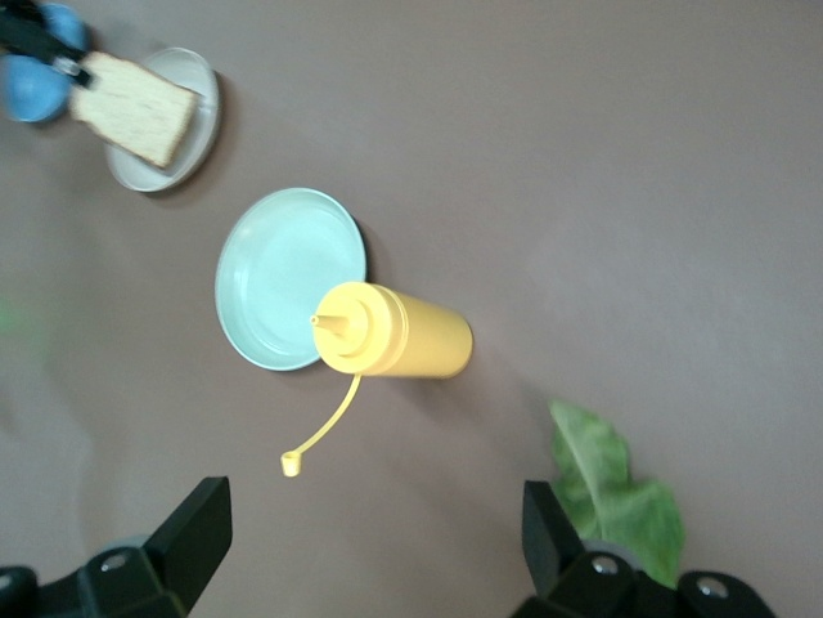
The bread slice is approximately 0.11m in width.
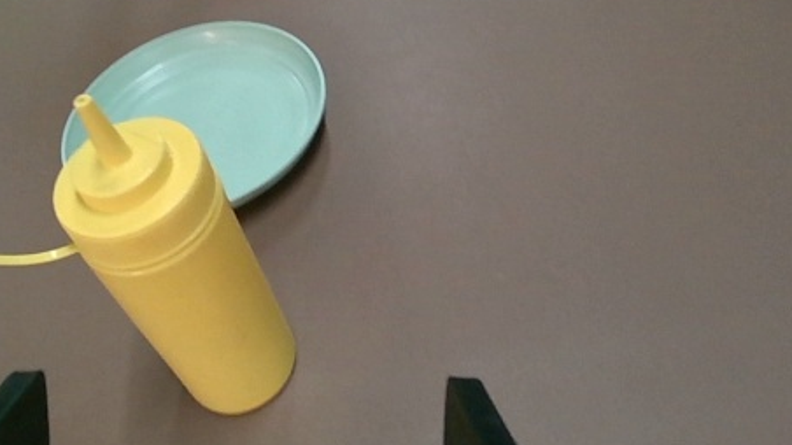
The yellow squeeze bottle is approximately 0.06m in width.
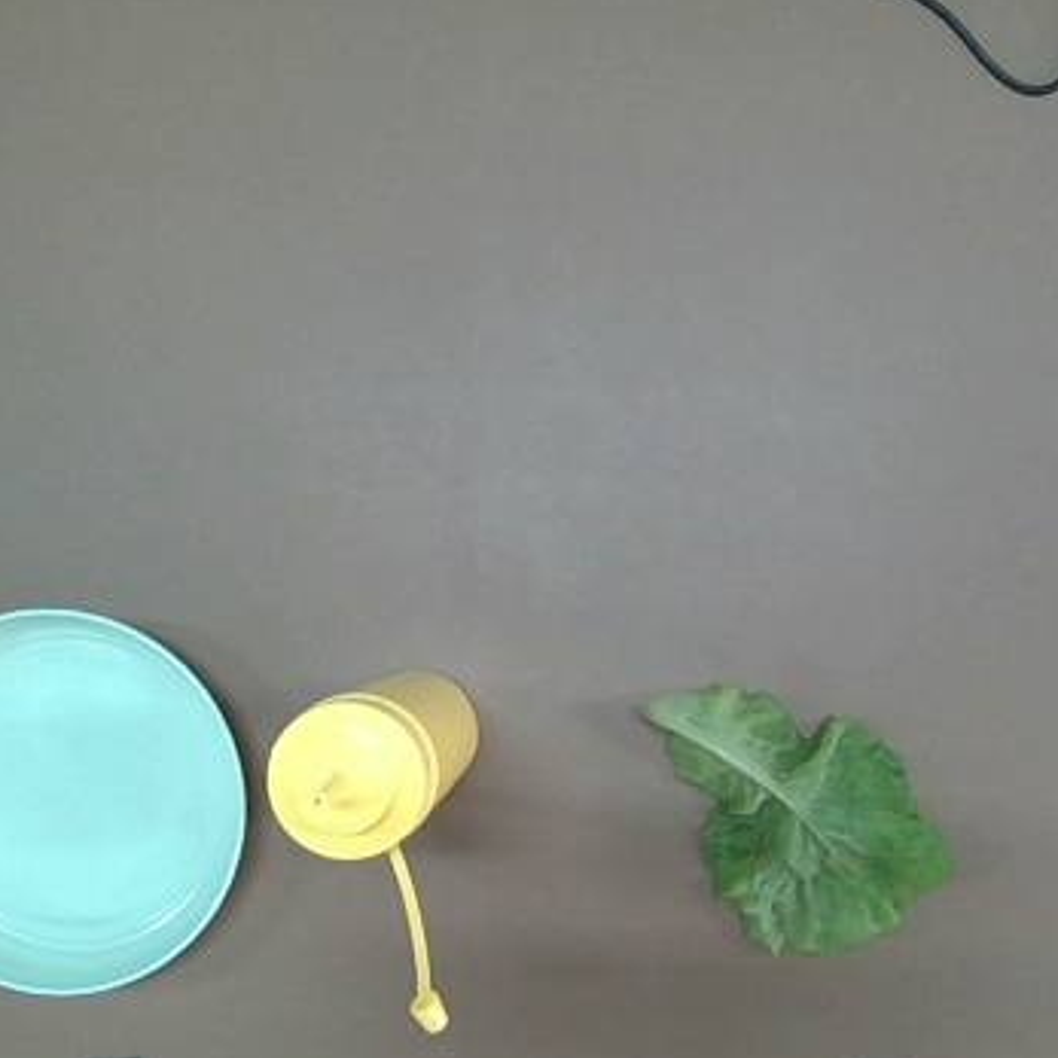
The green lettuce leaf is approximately 0.11m in width.
